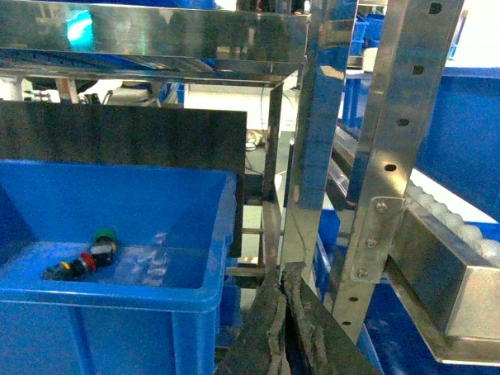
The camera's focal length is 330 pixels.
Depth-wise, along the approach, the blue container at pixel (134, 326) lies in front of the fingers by 126 mm.
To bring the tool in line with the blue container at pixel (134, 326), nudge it left.
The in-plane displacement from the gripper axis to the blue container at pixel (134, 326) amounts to 116 mm left and 179 mm down.
